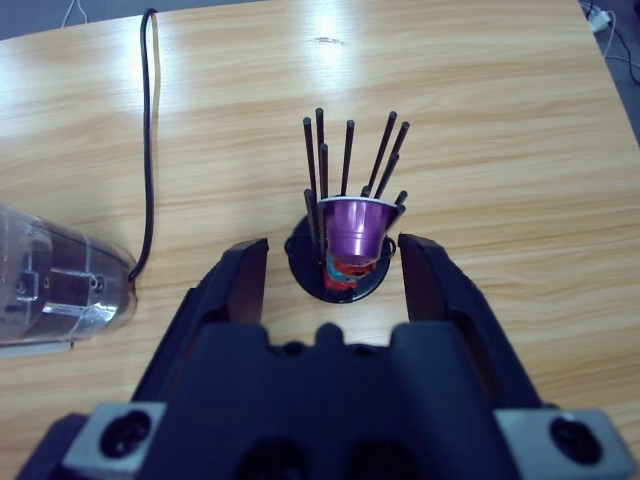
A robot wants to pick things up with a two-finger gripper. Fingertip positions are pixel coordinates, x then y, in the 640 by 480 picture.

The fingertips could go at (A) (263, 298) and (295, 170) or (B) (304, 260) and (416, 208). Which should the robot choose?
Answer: B

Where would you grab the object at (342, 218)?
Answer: [[337, 283], [375, 189]]

